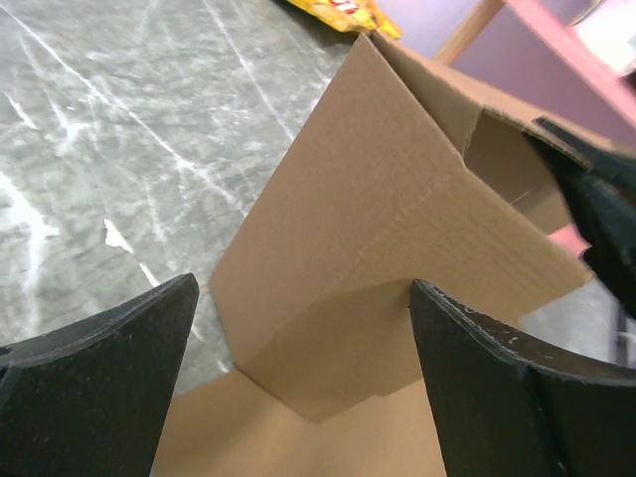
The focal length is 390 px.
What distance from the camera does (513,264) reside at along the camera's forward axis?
5.49 inches

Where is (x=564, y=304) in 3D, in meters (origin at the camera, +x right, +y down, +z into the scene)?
(0.326, 0.083, 0.506)

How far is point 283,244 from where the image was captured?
0.620 feet

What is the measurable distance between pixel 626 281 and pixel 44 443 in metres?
0.23

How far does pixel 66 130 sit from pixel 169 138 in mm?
71

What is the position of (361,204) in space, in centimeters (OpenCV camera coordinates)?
(1.7, -1.4, 14.7)

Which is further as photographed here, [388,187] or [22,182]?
[22,182]

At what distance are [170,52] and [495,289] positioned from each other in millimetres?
365

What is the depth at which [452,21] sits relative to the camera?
2.128ft

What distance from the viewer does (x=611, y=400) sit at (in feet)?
0.16

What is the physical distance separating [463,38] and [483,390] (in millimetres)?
567

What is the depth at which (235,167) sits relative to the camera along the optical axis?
0.33 m

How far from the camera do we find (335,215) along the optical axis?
0.521ft

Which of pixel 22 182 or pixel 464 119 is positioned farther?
pixel 22 182

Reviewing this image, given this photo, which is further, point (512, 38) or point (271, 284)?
point (512, 38)

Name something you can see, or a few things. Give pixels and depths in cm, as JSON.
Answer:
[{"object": "marbled table", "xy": [99, 149], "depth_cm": 27.3}]

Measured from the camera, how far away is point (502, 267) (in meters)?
0.14

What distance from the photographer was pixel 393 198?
13.5 centimetres
